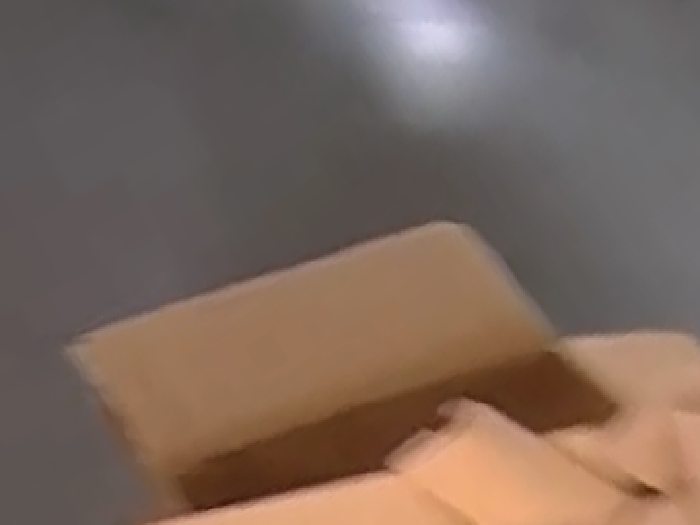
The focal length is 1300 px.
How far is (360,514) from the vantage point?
0.532 m

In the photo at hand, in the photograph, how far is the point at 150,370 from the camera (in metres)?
1.155

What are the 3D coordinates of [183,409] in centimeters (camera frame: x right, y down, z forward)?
(-15.2, 13.5, 117.8)

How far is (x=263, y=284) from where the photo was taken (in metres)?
1.209

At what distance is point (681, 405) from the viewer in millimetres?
570

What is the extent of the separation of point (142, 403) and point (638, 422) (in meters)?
0.659

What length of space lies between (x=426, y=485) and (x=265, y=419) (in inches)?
26.79

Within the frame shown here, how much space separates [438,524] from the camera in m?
0.543

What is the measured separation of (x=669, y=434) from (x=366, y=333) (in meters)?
0.688

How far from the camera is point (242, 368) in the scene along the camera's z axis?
119.3 centimetres

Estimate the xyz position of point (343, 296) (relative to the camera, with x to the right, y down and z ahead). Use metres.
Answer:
(-0.007, 0.032, 1.230)

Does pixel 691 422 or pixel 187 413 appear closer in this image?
pixel 691 422

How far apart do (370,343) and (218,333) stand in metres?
0.150

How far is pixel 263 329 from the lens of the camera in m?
1.200

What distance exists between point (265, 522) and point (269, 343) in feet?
2.233

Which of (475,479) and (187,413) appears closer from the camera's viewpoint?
(475,479)

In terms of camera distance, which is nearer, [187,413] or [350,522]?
[350,522]

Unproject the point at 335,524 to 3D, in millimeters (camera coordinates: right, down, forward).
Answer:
(-6, 106, 525)

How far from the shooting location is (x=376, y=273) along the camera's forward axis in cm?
124.6

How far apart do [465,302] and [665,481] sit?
2.345 feet

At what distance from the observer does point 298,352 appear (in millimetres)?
1213
